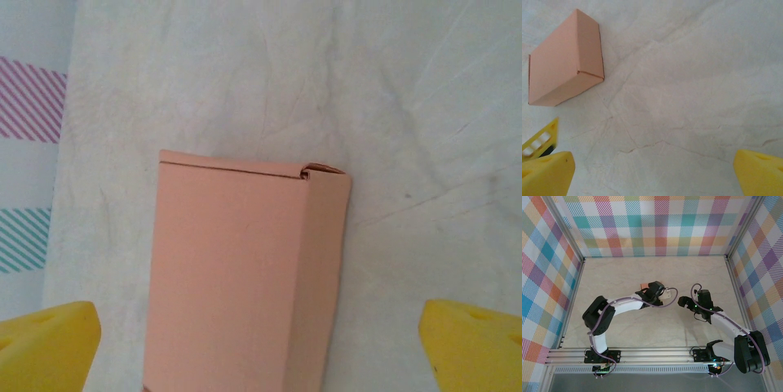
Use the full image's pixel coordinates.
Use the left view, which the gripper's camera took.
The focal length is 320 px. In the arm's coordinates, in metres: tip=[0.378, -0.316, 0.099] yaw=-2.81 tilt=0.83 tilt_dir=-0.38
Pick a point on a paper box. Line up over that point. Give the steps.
Paper box: at (237, 277)
Going straight down, the gripper lands at: (364, 274)
Error right in the picture ~ -0.043 m
Error up in the picture ~ 0.000 m
Picture right, in the arm's axes = (cos(yaw), sin(yaw)) = (cos(-2.81), sin(-2.81)) = (-0.946, -0.326)
Picture up, in the arm's axes = (-sin(yaw), cos(yaw)) = (0.326, -0.946)
Move = error right * picture right + error up * picture up = -0.043 * (-0.946, -0.326) + 0.000 * (0.326, -0.946) = (0.041, 0.014) m
New position = tip + move = (0.378, -0.316) + (0.041, 0.014) = (0.419, -0.302) m
Length of the move = sqrt(0.041**2 + 0.014**2) = 0.043 m
Lined up to begin with (within 0.02 m)? 0.043 >= 0.02, so no
